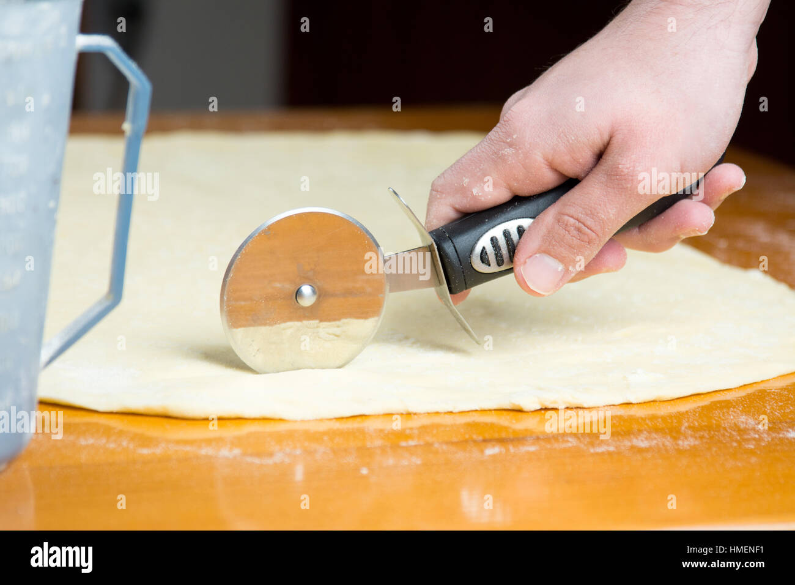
the pizza cutter long side (mm): 196
the black handle overall length (mm): 115
the black handle depth (mm): 499
breadth of the black handle (mm): 25
distance from camera to the pizza cutter (mm): 478
d(the pizza cutter at <352, 276>, the black handle at <505, 229>) (mm): 65
